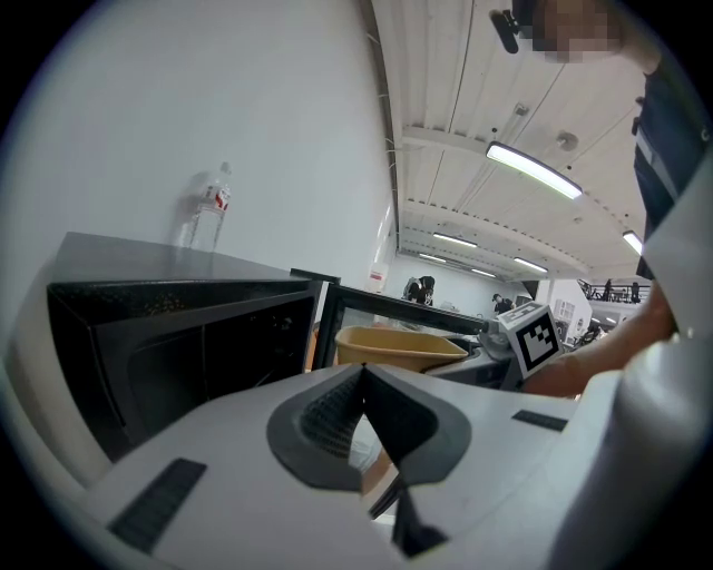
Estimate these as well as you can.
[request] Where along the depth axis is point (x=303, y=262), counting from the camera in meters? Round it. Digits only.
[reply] 0.9
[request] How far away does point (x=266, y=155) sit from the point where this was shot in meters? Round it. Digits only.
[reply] 0.5
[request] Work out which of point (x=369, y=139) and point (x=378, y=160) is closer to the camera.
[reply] point (x=369, y=139)
